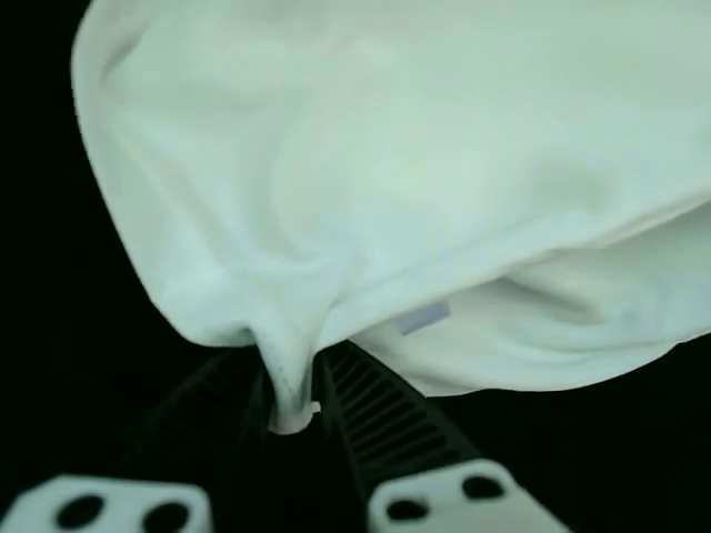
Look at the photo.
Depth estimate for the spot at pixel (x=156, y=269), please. about 5.8in
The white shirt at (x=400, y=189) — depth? about 6.0in
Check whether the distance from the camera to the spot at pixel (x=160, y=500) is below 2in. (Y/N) N
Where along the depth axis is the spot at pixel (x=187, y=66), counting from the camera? about 5.8in
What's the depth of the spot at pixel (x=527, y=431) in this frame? about 7.8in
